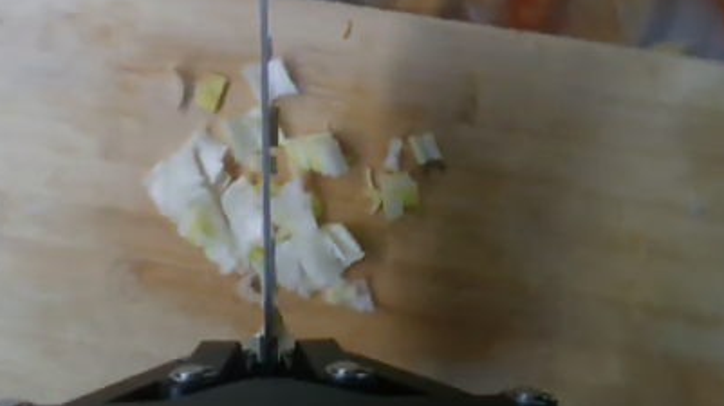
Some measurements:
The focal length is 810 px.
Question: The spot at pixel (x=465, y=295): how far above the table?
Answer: about 1.8 centimetres

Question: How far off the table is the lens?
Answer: about 34.3 centimetres

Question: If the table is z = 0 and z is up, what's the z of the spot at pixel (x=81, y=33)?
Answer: about 1.7 centimetres

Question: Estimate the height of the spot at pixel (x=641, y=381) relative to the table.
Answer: about 1.8 centimetres

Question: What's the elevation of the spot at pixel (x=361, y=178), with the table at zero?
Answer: about 1.8 centimetres

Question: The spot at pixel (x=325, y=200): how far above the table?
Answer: about 1.8 centimetres

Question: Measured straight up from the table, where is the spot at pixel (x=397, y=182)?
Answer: about 2.4 centimetres

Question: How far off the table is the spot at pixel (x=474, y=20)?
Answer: about 0.0 centimetres

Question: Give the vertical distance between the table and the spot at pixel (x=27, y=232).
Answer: about 1.7 centimetres

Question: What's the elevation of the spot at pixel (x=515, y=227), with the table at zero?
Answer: about 1.8 centimetres

